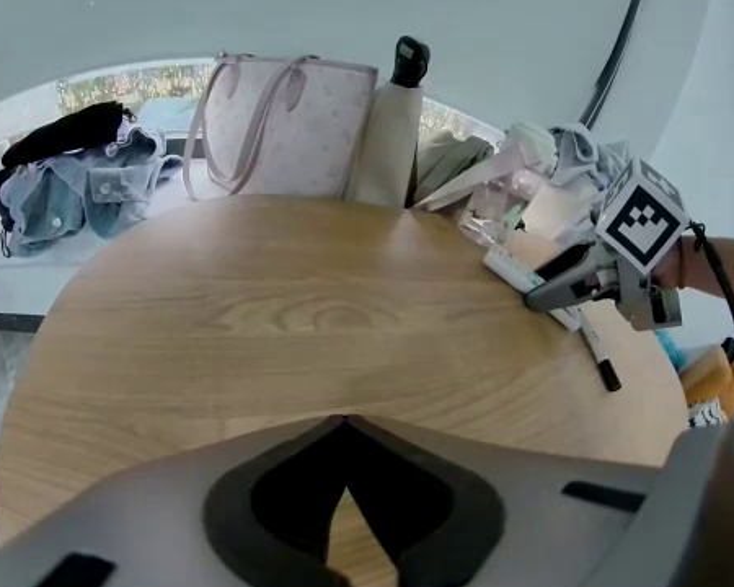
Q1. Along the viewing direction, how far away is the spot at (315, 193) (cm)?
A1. 32.8 cm.

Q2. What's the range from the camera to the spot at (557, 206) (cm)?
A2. 58.5 cm.

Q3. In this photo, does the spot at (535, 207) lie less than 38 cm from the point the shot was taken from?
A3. No.

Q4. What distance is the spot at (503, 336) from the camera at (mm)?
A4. 226 mm.

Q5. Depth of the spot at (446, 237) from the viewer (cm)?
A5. 34.5 cm.

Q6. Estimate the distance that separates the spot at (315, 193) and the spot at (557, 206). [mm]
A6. 666 mm.

